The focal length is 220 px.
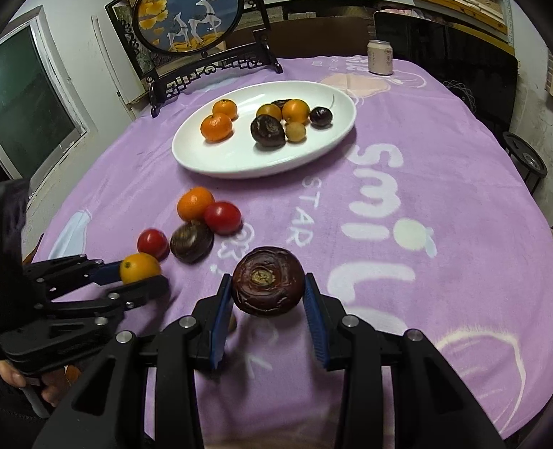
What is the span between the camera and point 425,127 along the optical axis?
0.244 metres

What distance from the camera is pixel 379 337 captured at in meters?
0.071

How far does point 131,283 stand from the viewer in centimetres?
13.0

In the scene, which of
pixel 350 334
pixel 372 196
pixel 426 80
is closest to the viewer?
pixel 350 334

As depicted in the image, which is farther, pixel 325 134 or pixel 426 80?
pixel 426 80

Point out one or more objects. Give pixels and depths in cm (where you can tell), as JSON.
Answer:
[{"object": "drink can", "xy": [380, 58], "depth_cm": 37.2}, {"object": "dark brown water chestnut", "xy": [268, 286]}, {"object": "black stand", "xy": [190, 29]}, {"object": "purple tablecloth", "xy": [435, 162], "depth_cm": 20.2}]

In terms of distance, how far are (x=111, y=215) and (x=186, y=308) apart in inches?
8.04

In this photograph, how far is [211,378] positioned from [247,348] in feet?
0.115

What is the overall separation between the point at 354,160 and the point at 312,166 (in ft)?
0.158

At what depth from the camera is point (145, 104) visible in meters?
1.270

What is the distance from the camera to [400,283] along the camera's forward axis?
0.461 ft

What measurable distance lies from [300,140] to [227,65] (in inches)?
18.91

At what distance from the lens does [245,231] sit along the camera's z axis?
0.654 feet

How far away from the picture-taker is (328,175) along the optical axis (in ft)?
0.730

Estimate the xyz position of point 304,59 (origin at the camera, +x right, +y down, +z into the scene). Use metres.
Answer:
(0.094, -0.530, 0.563)

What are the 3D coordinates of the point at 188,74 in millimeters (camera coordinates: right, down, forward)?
(-254, -441, 503)

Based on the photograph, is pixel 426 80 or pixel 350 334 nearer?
pixel 350 334

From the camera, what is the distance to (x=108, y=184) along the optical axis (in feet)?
1.034
